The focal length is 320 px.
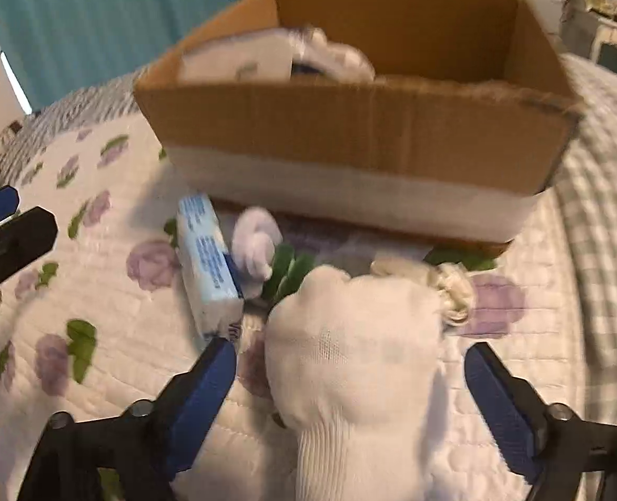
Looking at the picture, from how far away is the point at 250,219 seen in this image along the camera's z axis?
14.5 centimetres

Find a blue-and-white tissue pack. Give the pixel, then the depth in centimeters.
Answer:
(208, 263), 13.4 centimeters

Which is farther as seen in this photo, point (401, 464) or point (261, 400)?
point (261, 400)

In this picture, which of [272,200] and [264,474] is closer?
[264,474]

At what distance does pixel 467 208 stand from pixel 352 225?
0.065 metres

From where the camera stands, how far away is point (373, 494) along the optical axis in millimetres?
74

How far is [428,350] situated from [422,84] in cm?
9.2

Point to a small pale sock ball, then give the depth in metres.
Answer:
(258,240), 0.144 metres

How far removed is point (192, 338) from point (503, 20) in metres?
0.312

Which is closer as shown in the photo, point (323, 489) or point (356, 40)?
point (323, 489)

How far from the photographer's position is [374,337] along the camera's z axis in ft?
0.317

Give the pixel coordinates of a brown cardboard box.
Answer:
(352, 132)

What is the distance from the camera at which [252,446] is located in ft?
0.417

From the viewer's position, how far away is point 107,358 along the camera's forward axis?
162 millimetres

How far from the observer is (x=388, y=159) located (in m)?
0.125

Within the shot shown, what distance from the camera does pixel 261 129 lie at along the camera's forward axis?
132 mm

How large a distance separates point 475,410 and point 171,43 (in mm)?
1684

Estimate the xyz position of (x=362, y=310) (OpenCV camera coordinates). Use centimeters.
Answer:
(1.7, 1.9, 10.2)

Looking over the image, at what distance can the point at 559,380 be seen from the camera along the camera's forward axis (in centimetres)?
11.5

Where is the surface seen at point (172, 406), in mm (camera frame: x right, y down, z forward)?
(-37, 40, 74)

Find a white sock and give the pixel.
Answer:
[357, 406]
